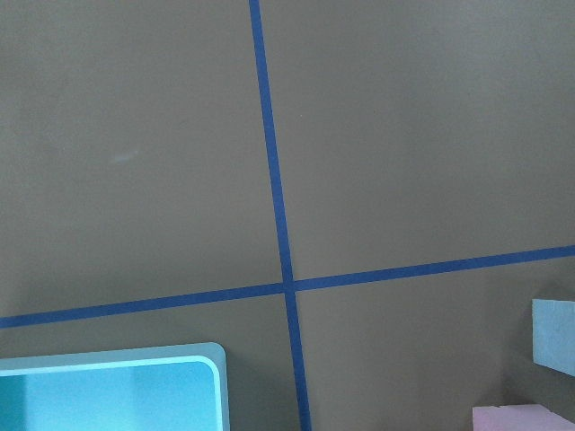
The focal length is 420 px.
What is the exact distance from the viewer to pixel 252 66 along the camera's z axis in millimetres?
417

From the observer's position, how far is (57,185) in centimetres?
40.2

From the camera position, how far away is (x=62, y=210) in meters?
0.40

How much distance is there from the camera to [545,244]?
40.5 cm

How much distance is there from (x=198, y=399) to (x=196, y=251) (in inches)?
5.31

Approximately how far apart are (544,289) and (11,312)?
1.665ft

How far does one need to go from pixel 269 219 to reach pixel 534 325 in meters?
0.27

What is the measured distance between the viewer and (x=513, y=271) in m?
0.40

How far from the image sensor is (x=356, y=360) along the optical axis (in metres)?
0.39

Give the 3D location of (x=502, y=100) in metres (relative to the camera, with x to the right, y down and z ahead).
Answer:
(0.216, -0.118, 0.418)

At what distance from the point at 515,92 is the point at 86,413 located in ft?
1.69

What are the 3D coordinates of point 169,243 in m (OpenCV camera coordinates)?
(-0.113, 0.025, 0.399)

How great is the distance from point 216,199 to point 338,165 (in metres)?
0.12

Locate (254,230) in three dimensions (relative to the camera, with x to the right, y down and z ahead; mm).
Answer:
(-32, 13, 401)

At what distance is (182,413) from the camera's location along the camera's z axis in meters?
0.38

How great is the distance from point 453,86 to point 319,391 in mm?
325

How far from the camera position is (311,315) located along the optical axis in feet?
1.29

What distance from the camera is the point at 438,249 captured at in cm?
40.3
